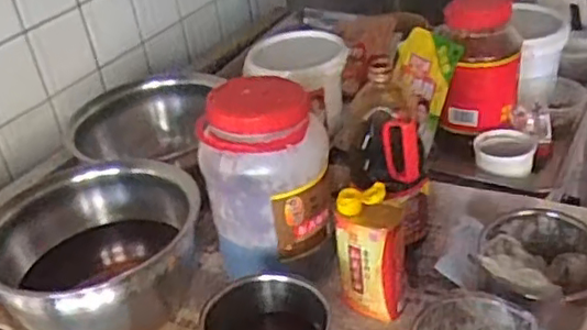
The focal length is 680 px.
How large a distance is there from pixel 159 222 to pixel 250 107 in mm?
294

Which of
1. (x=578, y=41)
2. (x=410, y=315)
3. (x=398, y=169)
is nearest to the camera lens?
(x=410, y=315)

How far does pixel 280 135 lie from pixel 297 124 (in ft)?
0.095

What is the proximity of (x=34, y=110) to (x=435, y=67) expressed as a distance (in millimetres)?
874

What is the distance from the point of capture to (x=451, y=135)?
48.74 inches

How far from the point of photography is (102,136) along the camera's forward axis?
1231mm

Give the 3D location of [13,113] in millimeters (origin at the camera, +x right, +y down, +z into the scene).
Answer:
(-593, -108, 1460)

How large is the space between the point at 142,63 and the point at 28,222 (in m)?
0.877

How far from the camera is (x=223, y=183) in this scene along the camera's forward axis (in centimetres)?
90.6

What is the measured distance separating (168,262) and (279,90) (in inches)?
10.94

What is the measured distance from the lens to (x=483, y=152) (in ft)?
3.684

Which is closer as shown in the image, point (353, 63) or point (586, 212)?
point (586, 212)

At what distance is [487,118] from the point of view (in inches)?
48.40

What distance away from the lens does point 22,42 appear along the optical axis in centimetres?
147.2

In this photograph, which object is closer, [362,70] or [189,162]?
[189,162]

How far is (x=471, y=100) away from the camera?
3.903ft

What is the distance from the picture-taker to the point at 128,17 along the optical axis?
1720mm

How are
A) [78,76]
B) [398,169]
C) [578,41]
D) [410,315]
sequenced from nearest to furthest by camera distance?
[410,315]
[398,169]
[578,41]
[78,76]

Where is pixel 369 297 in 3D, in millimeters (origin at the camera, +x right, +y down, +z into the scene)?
(102, 177, 908)

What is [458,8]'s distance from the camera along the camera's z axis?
1.150 m

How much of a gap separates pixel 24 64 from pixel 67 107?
14.1 cm

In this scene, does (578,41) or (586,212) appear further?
(578,41)

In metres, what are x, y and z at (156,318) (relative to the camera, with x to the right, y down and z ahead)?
(-0.188, 0.210, 0.936)
